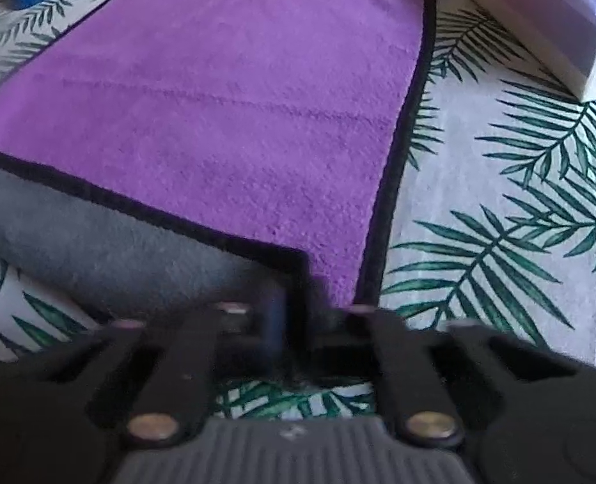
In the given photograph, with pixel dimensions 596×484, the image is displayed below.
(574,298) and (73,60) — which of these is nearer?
(574,298)

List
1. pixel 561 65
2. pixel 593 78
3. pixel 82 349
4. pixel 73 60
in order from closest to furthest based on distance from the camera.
pixel 82 349
pixel 593 78
pixel 561 65
pixel 73 60

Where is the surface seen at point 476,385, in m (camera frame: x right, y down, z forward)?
(0.029, 0.024, 0.071)

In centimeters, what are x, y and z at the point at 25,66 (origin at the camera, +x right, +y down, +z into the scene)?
(-21.2, -12.9, 30.4)

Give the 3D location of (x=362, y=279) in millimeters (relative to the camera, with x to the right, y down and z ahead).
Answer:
(25, 15, 186)

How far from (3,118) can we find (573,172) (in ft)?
1.154

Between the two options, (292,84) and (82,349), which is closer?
(82,349)

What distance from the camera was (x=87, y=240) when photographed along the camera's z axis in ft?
0.642

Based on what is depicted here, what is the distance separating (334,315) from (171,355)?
0.040m

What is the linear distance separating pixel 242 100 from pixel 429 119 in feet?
0.345

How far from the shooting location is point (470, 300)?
0.592ft

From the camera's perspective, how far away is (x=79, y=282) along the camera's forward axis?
186 millimetres

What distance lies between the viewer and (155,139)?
24.5 centimetres

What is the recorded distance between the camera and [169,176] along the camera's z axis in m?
0.226

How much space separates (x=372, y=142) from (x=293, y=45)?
108mm

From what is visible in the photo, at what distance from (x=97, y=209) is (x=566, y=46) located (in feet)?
0.930

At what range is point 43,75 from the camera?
29.7 cm

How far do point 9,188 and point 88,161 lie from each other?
0.155 feet

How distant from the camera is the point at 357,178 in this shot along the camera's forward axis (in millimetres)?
218

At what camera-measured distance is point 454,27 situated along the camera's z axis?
0.307 meters

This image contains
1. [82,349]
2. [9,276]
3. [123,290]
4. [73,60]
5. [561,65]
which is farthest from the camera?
[73,60]

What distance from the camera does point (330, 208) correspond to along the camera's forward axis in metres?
0.208

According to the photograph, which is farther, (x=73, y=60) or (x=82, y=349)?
(x=73, y=60)
